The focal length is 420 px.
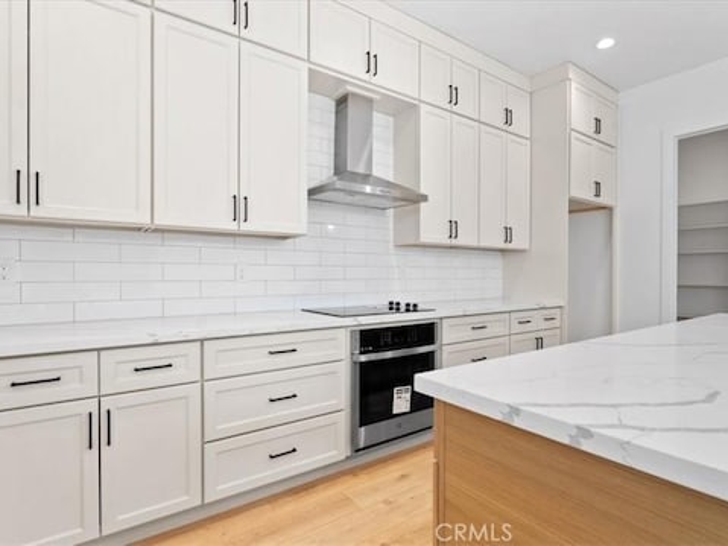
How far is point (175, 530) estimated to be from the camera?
6.30 feet

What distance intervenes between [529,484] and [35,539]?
1808 mm

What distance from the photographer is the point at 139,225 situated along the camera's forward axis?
6.73 feet

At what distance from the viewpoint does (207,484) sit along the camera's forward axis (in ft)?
6.31

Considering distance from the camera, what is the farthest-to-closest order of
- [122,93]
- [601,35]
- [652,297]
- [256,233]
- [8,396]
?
[652,297], [601,35], [256,233], [122,93], [8,396]

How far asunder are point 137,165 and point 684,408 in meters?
2.19

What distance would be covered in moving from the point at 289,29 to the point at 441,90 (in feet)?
4.11

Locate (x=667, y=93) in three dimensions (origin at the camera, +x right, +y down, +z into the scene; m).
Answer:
(2.75, -1.62, 3.76)

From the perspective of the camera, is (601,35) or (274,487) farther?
(601,35)

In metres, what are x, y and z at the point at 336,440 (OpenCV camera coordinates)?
(-0.15, 0.91, 2.32)

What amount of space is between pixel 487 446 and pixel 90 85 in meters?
2.13

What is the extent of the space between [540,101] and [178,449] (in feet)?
12.5

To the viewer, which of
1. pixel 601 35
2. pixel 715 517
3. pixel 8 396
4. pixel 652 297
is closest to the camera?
pixel 715 517

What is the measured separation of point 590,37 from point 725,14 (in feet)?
2.73

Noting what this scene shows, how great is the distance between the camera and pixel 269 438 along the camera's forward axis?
210cm

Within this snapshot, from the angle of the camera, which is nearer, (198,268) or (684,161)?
(198,268)

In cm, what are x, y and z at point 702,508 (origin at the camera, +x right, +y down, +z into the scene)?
(43, 30, 52)

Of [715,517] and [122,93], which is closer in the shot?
[715,517]

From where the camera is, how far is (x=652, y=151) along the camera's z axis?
3.86 metres

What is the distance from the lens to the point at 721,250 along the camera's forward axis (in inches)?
162

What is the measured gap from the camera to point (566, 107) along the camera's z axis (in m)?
3.57

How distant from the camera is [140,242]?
7.50 ft

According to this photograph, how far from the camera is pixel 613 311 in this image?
13.2 ft
